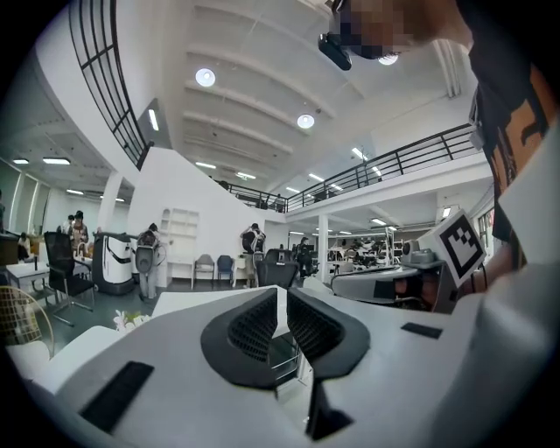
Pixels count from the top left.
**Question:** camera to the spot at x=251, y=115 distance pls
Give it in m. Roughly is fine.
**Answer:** 3.9m

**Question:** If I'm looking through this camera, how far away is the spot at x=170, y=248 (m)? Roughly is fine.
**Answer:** 2.5m

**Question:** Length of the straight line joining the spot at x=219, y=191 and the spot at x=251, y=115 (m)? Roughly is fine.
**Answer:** 3.0m

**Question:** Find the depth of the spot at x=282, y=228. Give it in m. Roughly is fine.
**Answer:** 6.3m

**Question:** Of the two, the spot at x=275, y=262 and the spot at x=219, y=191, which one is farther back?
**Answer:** the spot at x=219, y=191

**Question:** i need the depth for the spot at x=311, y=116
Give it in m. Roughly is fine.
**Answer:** 3.1m

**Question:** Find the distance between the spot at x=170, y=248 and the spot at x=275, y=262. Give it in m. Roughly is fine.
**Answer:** 2.7m

